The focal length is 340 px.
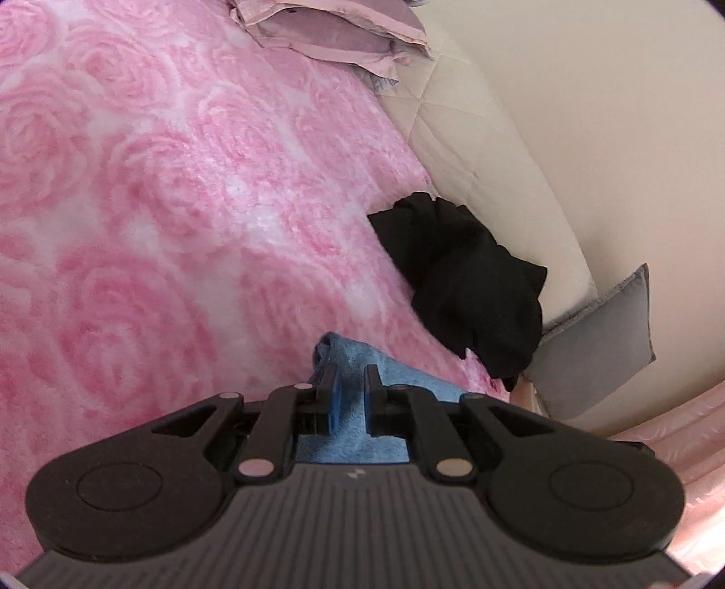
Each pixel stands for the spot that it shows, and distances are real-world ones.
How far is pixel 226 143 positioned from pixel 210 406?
0.796 ft

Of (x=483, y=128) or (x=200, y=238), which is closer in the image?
(x=200, y=238)

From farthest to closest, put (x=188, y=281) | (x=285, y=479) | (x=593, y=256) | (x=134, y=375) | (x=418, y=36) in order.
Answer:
(x=593, y=256), (x=418, y=36), (x=188, y=281), (x=134, y=375), (x=285, y=479)

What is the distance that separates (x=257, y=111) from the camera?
1.029 feet

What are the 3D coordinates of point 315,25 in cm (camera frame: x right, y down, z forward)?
(-6.6, -43.5, 43.4)

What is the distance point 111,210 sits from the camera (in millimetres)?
155

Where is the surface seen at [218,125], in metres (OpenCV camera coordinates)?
(-0.121, -0.144, 0.258)

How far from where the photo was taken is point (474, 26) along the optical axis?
64.3cm

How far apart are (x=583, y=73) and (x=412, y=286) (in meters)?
0.77

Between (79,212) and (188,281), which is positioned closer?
(79,212)

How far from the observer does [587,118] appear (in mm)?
634

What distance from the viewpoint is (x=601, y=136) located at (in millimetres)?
636

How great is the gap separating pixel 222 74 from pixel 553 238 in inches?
27.53

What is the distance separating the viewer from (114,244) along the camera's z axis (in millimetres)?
151

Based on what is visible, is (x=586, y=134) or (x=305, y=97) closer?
(x=305, y=97)

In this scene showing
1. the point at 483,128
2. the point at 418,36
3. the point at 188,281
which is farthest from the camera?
the point at 483,128

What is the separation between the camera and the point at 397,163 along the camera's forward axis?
0.59 metres

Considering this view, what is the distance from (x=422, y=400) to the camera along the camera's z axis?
98 mm

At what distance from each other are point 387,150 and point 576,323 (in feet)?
1.84

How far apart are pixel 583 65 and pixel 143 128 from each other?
37.54 inches

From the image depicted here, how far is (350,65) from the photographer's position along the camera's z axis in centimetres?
62.5

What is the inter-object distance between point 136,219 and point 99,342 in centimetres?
7.9

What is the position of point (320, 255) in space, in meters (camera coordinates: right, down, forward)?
(-0.032, -0.030, 0.303)
